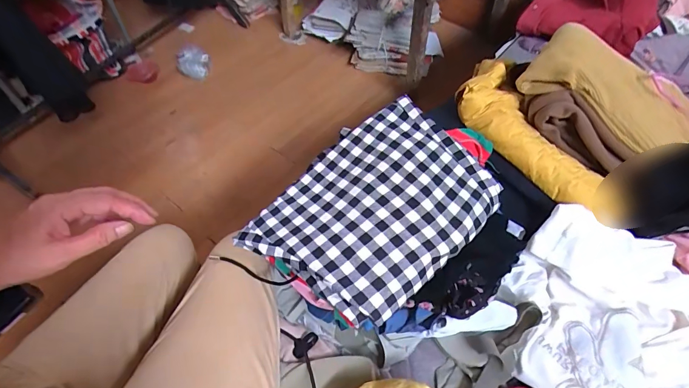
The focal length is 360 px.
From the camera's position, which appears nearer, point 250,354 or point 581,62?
point 250,354

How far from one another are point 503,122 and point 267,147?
3.232 feet

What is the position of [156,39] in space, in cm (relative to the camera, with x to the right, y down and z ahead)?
(-87.2, -71.8, 168.6)

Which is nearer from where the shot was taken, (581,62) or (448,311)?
(448,311)

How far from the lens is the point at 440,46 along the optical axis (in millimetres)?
1716

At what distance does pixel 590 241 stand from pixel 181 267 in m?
0.65

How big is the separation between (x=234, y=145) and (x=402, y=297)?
115.4 cm

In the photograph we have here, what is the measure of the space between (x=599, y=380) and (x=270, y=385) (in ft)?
1.34

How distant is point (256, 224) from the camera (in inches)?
18.71

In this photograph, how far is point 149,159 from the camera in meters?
1.49

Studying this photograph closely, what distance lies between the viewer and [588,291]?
1.736 ft

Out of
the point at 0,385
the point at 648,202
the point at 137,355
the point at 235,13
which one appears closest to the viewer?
the point at 0,385

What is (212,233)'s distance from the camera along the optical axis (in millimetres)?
1146

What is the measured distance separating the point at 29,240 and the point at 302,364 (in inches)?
13.71

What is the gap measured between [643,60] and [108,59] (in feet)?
6.01

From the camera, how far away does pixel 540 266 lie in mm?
570

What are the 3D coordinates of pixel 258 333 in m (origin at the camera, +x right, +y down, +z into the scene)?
(-0.109, 0.176, 0.461)

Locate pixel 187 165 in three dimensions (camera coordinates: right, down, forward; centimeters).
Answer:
(-61.5, -11.3, 142.2)

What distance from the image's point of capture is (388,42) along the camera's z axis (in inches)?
68.24

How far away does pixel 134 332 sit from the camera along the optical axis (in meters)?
0.55

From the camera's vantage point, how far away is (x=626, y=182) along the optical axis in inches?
23.29

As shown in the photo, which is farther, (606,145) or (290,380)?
(606,145)

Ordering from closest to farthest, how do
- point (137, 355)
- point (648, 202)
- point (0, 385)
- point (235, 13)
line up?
1. point (0, 385)
2. point (137, 355)
3. point (648, 202)
4. point (235, 13)
